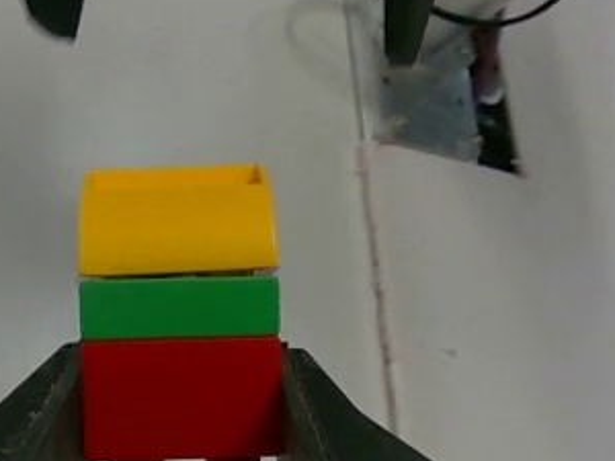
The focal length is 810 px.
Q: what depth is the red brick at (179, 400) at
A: That's 4.9 inches.
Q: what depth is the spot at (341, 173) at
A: That's 17.8 inches.
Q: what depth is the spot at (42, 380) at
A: That's 4.7 inches.
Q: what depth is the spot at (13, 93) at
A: That's 13.9 inches.
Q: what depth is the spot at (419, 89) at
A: That's 19.9 inches.
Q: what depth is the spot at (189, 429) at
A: That's 4.9 inches.
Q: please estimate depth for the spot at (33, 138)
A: Maybe 13.8 inches.
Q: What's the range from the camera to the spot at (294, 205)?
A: I'd say 16.7 inches.
